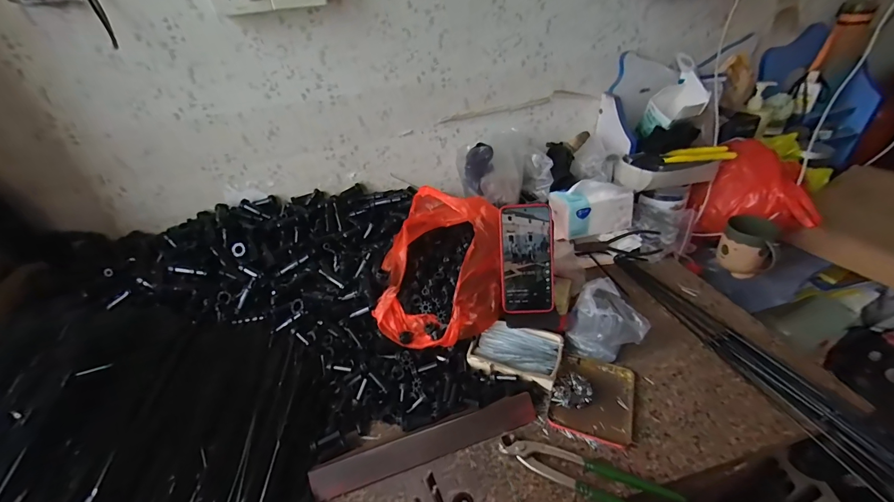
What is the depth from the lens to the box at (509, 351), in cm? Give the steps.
Edges: (472, 341), (559, 366)
True size across the view ≈ 13.4 cm
Apparent size = √((559 - 472)² + (366 - 341)²) = 91 px
Focal length ≈ 380 px
Depth = focal length · true size / apparent size = 380 · 13.4 / 91 = 56.0 cm
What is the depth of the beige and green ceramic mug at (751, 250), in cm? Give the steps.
Edges: (714, 253), (776, 253)
True size across the view ≈ 12.1 cm
Apparent size = 776 - 714 = 62 px
Depth = focal length · true size / apparent size = 380 · 12.1 / 62 = 74.2 cm
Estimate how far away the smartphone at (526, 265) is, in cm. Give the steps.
Edges: (526, 203), (528, 313)
True size across the view ≈ 16.7 cm
Apparent size = √((528 - 526)² + (313 - 203)²) = 110 px
Depth = focal length · true size / apparent size = 380 · 16.7 / 110 = 57.7 cm
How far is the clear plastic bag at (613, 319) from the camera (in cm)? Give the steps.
Edges: (586, 283), (640, 341)
True size across the view ≈ 12.5 cm
Apparent size = √((640 - 586)² + (341 - 283)²) = 79 px
Depth = focal length · true size / apparent size = 380 · 12.5 / 79 = 60.1 cm
